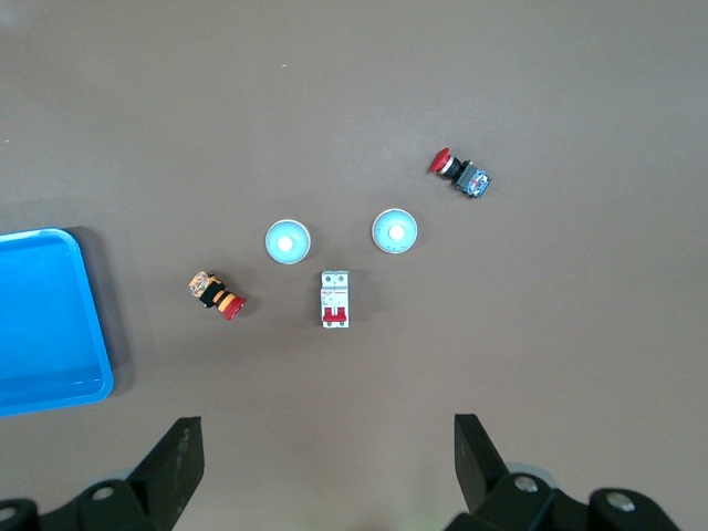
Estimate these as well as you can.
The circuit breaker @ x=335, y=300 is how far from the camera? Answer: 22.6 inches.
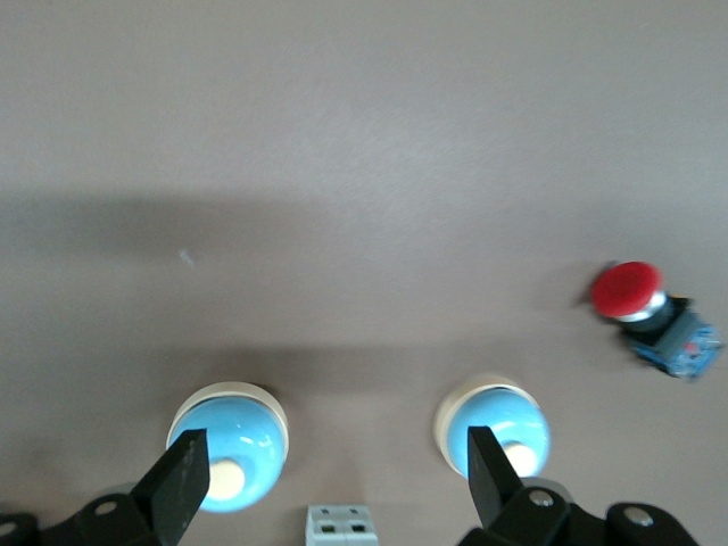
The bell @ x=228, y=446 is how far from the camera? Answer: 8.1 inches.
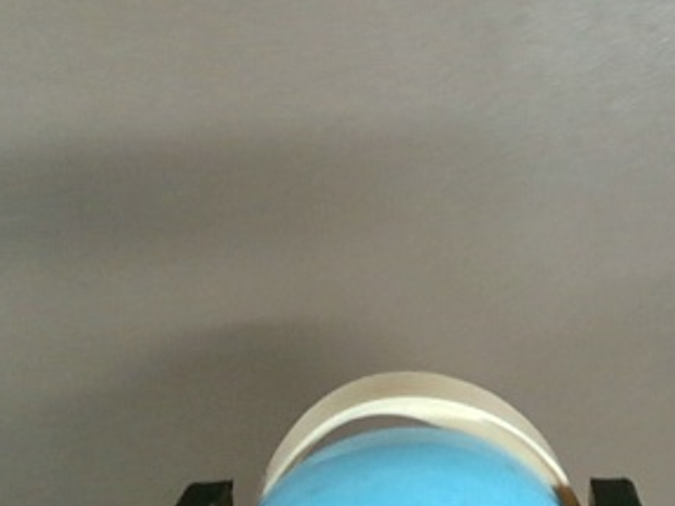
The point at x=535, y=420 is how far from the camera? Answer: 10.2 inches.
